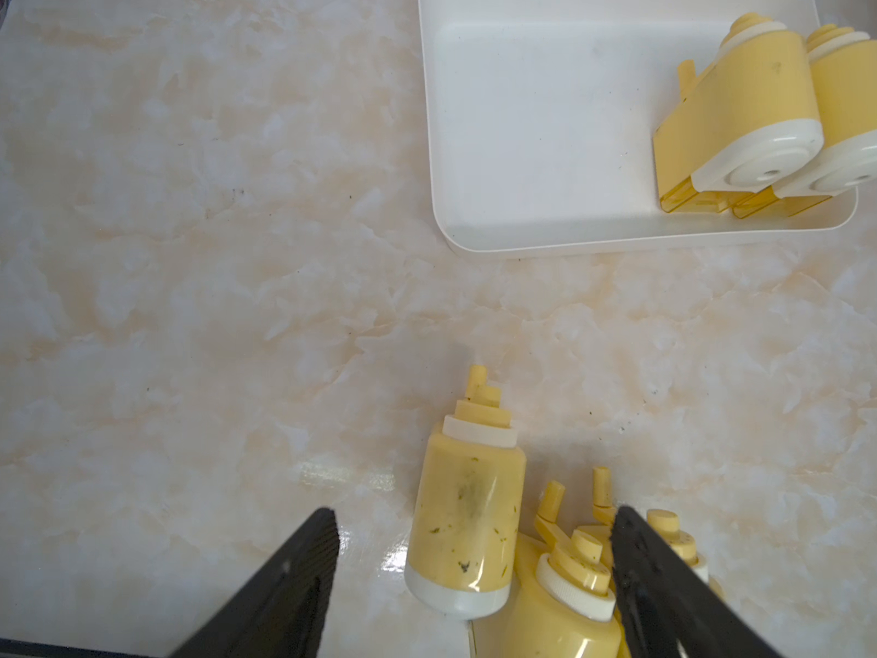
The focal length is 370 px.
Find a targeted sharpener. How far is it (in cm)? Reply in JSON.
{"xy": [462, 540], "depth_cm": 14.6}
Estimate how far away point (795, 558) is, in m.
0.238
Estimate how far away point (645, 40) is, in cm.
28.3
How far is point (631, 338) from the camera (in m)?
0.250
